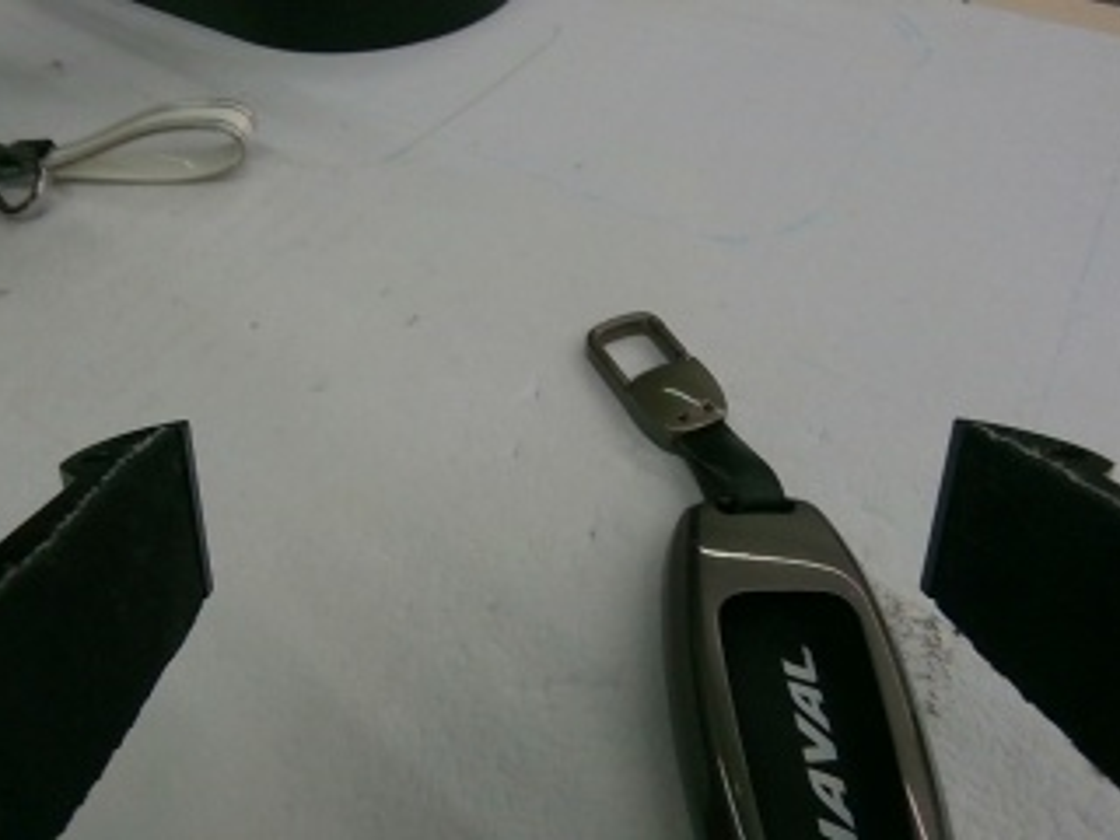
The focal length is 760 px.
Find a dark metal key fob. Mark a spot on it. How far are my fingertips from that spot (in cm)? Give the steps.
Where the fingertips would meet: pixel (542, 463), depth ≈ 11.2 cm
Dark metal key fob: pixel (806, 761), depth ≈ 12.6 cm
Ahead = object depth - fingertip depth = 12.6 - 11.2 = 1.4 cm
Right of the fingertips ≈ 4.5 cm
Down from the fingertips ≈ 5.0 cm
Straight-line distance = √(ahead² + right² + down²) = √(1.4² + 4.5² + 5.0²) = 6.9 cm
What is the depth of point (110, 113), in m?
0.287
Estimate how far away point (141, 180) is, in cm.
25.8
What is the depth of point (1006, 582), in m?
0.082
